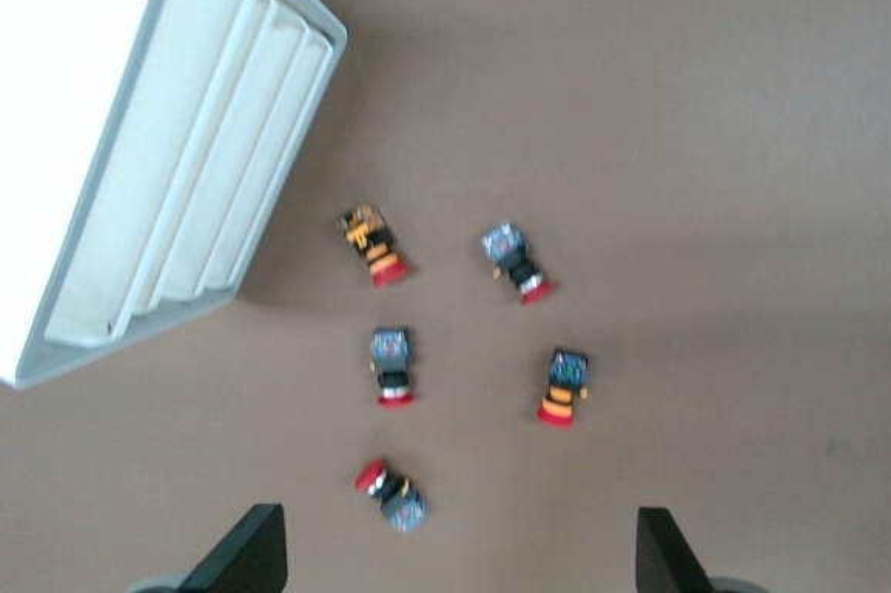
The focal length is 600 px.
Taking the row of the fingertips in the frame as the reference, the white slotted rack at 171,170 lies above it.
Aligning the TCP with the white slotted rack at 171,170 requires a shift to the left.
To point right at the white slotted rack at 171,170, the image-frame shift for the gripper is up.
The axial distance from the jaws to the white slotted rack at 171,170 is 24.3 centimetres.
